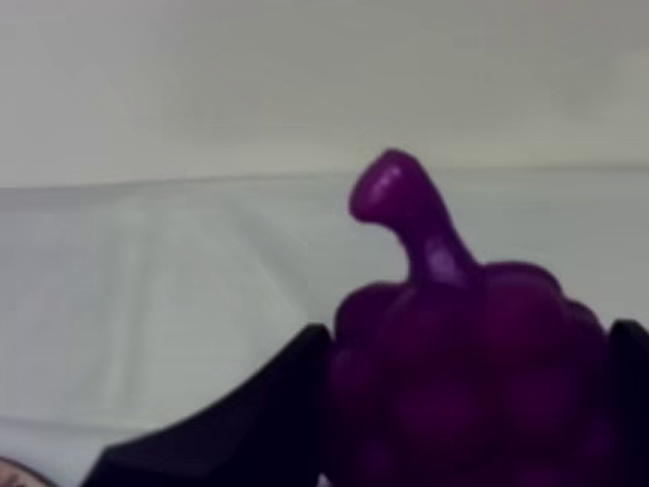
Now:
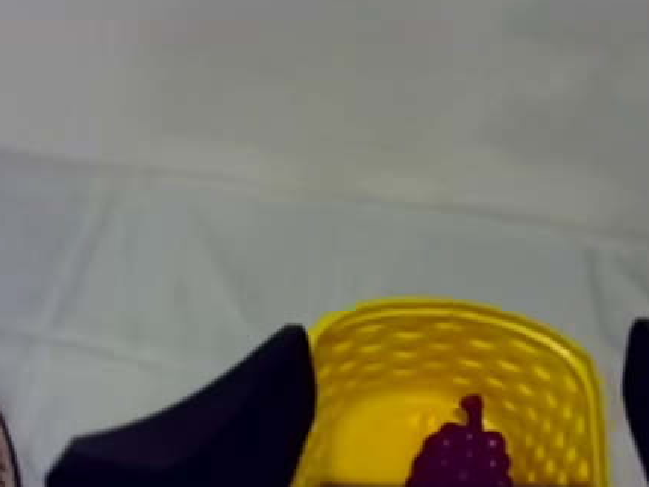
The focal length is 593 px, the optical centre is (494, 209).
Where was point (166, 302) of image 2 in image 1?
[247, 353]
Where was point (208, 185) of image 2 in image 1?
[263, 184]
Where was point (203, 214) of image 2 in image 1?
[266, 225]
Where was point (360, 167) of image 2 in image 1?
[448, 137]
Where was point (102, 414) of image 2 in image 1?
out of view
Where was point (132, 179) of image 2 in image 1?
[170, 193]
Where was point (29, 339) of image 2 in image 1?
[103, 425]
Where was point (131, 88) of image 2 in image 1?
[141, 96]
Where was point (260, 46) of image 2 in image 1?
[297, 22]
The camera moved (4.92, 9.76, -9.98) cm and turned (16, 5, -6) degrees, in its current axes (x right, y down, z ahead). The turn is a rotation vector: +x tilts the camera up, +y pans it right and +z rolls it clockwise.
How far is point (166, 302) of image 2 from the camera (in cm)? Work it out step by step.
In image 1: (247, 353)
Lens distortion: too large to triangulate
Estimated depth: about 40.9 cm
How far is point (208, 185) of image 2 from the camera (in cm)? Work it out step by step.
In image 1: (263, 184)
Lens distortion: too large to triangulate
Estimated depth: about 49.9 cm
